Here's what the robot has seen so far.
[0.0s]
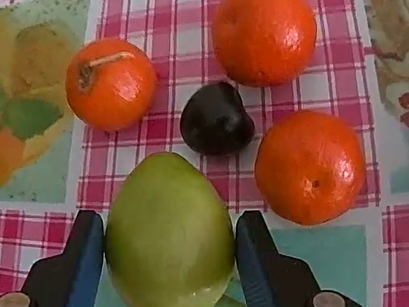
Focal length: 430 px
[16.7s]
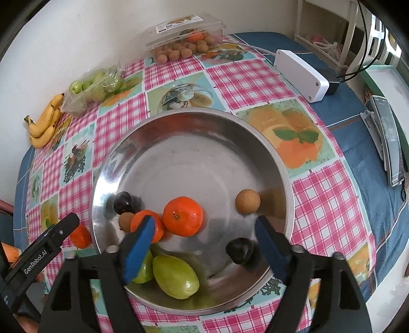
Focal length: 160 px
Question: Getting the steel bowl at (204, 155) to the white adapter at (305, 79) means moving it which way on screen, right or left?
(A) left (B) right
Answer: (B) right

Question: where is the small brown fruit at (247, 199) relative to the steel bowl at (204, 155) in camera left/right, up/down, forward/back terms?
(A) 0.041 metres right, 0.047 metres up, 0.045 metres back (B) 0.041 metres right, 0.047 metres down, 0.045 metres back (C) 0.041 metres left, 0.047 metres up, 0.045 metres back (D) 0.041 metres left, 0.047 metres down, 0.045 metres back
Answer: (B) 0.041 metres right, 0.047 metres down, 0.045 metres back

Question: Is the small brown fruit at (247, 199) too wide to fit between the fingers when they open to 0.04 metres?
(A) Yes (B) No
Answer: (B) No

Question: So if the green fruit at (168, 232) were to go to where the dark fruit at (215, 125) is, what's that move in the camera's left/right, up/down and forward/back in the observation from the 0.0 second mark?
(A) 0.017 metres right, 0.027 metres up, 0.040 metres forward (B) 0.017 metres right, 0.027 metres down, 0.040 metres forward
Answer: (A) 0.017 metres right, 0.027 metres up, 0.040 metres forward

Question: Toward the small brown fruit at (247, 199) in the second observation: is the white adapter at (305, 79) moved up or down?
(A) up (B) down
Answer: (B) down

